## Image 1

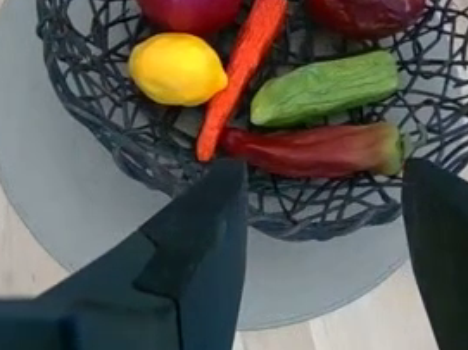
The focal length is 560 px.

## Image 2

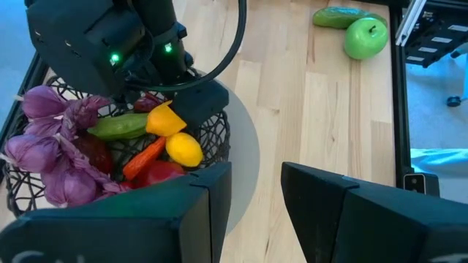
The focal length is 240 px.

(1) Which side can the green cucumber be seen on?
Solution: Left
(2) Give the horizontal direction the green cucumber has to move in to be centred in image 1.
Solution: Left
